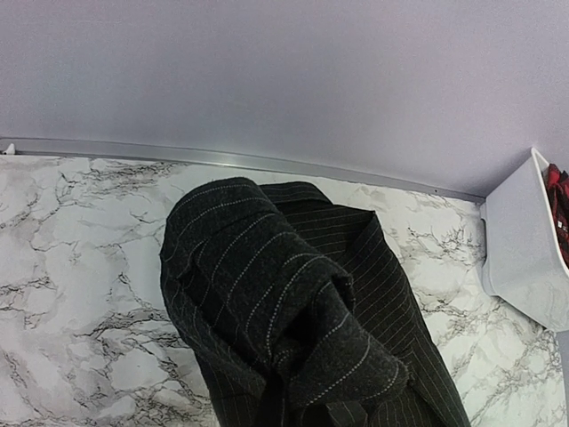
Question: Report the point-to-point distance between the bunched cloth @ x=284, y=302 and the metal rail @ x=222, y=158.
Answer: About 325mm.

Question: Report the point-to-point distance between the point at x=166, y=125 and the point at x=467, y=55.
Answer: About 371mm.

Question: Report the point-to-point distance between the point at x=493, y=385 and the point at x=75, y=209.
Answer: About 656mm.

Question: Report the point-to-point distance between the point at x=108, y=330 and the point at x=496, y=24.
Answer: About 515mm.

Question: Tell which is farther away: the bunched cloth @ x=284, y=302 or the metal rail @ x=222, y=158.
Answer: That would be the metal rail.

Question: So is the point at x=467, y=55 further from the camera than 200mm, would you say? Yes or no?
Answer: Yes

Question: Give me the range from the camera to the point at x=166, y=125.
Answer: Maybe 341mm.

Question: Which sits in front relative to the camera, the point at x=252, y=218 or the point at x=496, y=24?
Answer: The point at x=252, y=218 is closer.

